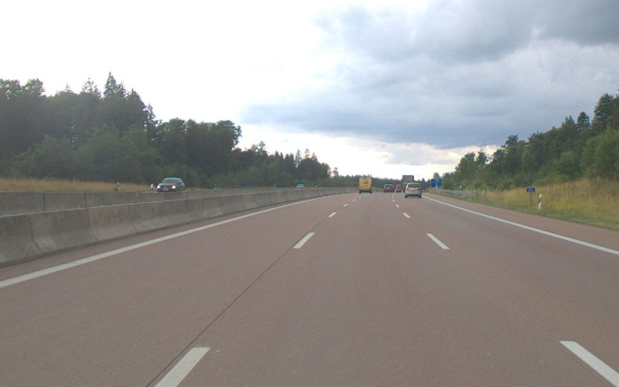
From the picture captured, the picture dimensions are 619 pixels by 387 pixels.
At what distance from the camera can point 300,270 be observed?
14.9 metres

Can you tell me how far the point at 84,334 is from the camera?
8734 mm

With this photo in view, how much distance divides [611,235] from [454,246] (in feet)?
22.4

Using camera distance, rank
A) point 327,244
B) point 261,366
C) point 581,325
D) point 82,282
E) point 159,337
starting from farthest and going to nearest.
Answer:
point 327,244, point 82,282, point 581,325, point 159,337, point 261,366

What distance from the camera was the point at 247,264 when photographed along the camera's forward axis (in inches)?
629

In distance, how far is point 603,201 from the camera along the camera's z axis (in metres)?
46.1

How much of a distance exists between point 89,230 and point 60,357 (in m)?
12.9

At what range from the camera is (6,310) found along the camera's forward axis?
33.6ft

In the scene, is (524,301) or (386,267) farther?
(386,267)

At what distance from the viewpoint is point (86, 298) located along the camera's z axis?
11319mm

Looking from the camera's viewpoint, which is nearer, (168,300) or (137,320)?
(137,320)

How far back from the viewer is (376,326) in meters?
9.23

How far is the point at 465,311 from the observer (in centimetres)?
1014

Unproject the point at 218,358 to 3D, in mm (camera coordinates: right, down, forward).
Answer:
(-784, 1359, 7575)

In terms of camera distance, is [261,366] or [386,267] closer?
[261,366]

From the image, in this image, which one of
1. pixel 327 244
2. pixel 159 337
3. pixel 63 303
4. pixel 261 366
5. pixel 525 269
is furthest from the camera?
pixel 327 244

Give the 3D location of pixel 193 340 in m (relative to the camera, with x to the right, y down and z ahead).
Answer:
(-1.09, 1.33, 8.32)

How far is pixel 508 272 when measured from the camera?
14643mm

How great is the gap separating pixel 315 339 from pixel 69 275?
6700 millimetres

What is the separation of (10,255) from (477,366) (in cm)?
1070

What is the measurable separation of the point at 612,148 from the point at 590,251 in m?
35.2

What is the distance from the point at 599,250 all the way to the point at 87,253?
36.7ft

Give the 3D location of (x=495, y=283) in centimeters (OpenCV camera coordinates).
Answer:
(286, 132, 1315)
